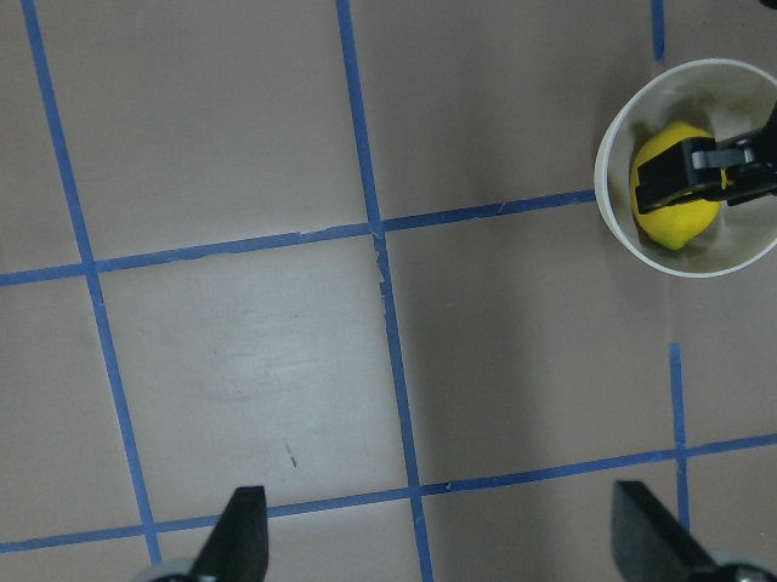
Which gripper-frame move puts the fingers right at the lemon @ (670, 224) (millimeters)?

192mm right, 79mm up, 267mm forward

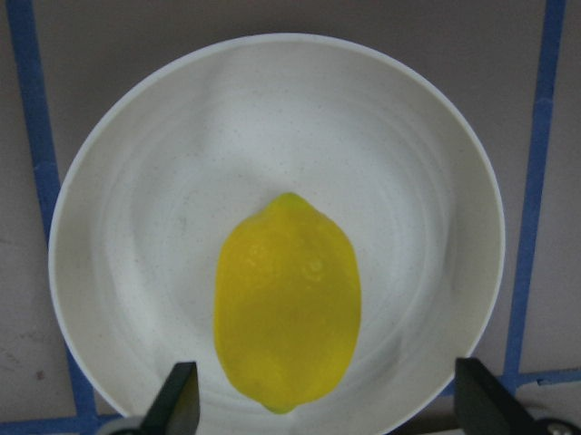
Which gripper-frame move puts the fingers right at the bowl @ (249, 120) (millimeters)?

31mm left, 97mm up, 36mm forward

